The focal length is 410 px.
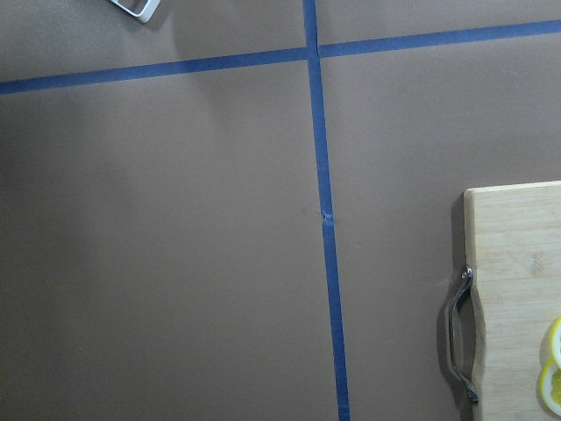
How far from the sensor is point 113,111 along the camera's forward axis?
0.340 meters

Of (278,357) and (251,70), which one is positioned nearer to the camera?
(251,70)

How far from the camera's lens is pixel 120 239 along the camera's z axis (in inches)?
13.77

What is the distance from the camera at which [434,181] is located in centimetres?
33.4

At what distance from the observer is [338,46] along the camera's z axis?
32.7 cm

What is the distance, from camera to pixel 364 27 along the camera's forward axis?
12.77 inches

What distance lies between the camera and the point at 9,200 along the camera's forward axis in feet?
1.151

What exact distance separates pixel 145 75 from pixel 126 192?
98 mm

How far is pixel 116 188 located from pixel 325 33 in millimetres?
215

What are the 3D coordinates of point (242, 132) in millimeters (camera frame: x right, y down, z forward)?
(-32, -67, 337)

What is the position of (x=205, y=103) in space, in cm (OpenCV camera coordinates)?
(-6.2, -9.0, 33.6)

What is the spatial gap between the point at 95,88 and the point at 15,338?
0.766 feet

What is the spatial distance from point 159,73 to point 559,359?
0.394 m

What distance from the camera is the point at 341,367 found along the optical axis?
0.352 m

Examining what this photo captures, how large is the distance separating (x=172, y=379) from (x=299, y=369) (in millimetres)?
113

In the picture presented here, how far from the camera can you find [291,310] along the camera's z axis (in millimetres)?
349

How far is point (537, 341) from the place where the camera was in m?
0.327

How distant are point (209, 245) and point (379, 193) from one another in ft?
0.487

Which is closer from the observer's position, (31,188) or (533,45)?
(533,45)

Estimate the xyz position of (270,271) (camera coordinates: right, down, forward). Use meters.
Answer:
(-0.009, 0.050, 0.347)

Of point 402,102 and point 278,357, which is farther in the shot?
point 278,357
